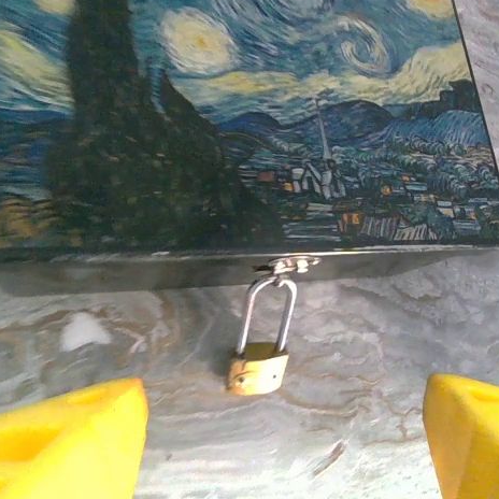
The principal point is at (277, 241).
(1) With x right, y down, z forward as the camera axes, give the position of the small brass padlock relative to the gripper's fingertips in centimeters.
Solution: (-1.1, 2.8, 11.6)
